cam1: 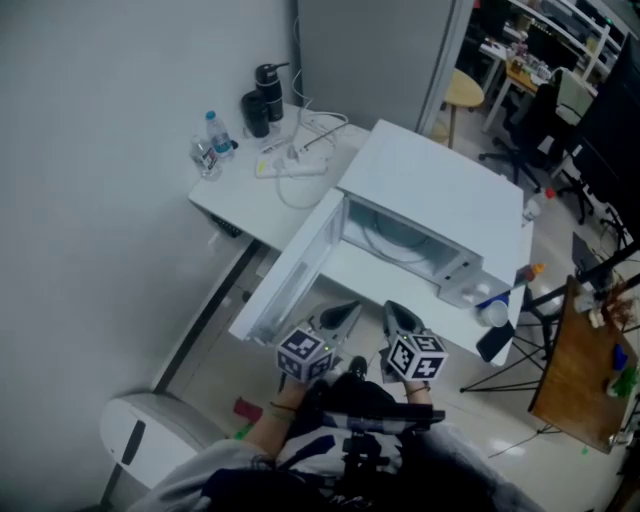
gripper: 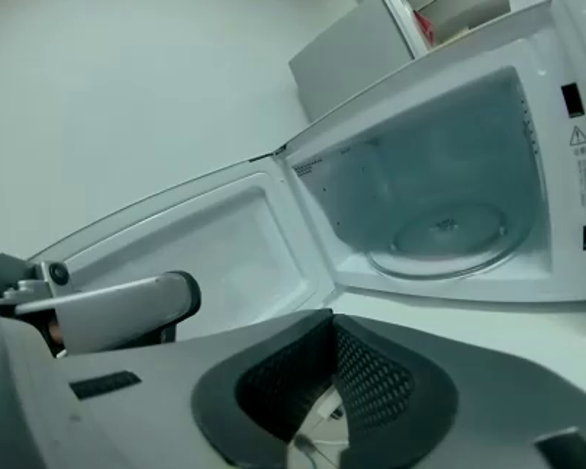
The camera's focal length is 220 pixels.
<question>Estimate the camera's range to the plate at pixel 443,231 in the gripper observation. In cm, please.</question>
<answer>28.6</answer>
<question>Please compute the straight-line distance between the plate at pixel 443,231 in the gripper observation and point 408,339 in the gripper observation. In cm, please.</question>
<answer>28.4</answer>
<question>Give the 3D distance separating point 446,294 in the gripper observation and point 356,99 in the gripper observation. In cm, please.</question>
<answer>23.0</answer>
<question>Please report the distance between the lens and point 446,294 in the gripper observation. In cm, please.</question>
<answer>20.6</answer>
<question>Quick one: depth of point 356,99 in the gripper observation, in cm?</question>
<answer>17.6</answer>
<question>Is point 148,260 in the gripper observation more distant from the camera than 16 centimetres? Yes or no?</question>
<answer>Yes.</answer>
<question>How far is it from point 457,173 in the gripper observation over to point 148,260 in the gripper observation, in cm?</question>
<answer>48.6</answer>
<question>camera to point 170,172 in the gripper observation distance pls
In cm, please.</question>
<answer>71.3</answer>
